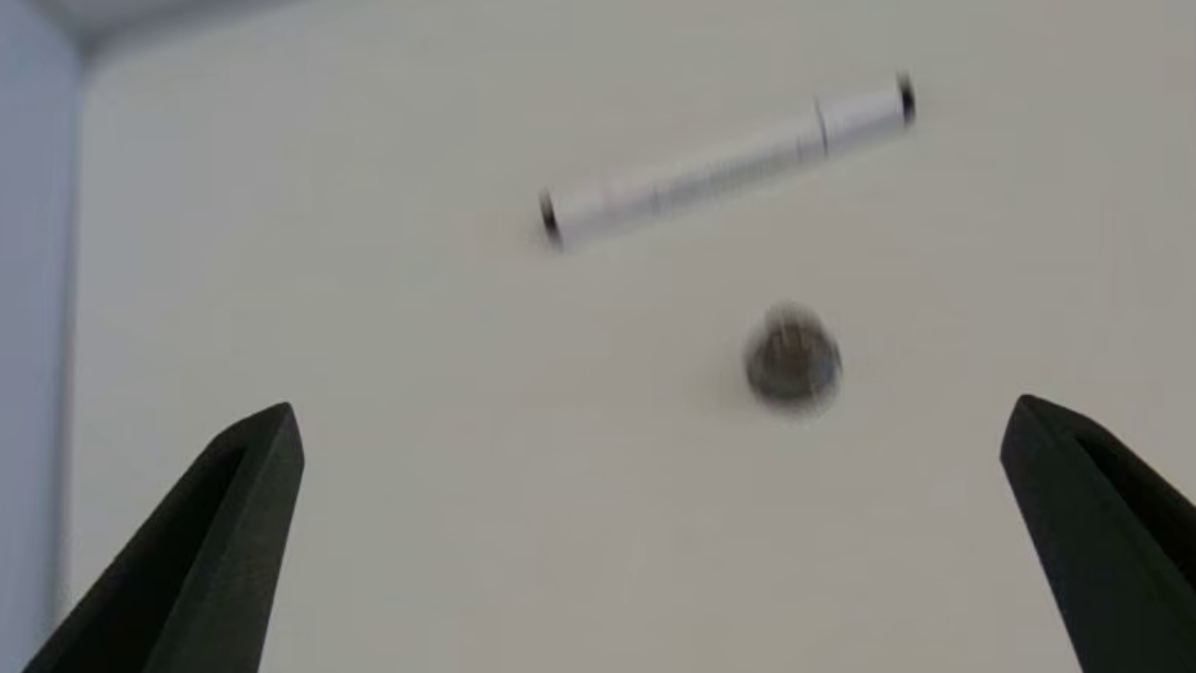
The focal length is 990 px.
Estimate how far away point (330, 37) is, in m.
0.492
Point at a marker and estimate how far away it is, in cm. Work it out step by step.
Pixel: (851, 120)
Edge pixels: (543, 223), (914, 97)
Span in the image = √((914 - 543)² + (223 - 97)²) = 392 px
Real span ≈ 16.2 cm
Depth = focal length × real span / span in the image = 990 × 16.2 / 392 = 40.9 cm
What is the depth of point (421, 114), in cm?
46.4
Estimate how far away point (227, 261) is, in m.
0.469
